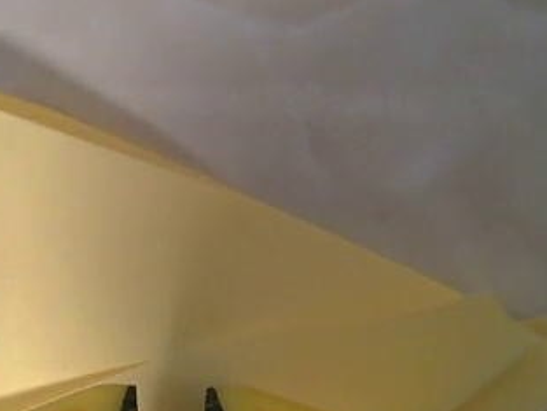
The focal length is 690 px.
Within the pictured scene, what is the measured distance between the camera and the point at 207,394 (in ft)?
0.298

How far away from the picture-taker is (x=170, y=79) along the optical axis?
0.088m

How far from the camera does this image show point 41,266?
103 millimetres

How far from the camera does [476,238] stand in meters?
0.078

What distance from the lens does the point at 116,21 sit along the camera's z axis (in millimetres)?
89

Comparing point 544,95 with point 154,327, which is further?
point 154,327

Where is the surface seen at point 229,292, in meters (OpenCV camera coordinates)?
(-0.006, 0.011, 0.091)

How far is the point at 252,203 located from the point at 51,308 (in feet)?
0.130

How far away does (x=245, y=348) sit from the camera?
0.302 feet

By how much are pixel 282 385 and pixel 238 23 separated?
0.151 ft

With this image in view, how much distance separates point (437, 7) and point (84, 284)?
61mm

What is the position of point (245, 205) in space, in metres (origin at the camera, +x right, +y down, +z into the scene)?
(-0.004, 0.000, 0.088)

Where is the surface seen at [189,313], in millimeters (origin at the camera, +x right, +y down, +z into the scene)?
(-12, 15, 94)

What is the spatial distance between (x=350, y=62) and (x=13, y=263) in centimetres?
6.2

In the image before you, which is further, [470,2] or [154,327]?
[154,327]

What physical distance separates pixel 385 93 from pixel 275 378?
1.53 inches

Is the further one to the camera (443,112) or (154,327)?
(154,327)

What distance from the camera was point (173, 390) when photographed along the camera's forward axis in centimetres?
9.9

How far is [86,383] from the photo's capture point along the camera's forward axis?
10.6 cm

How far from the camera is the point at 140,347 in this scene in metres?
0.099
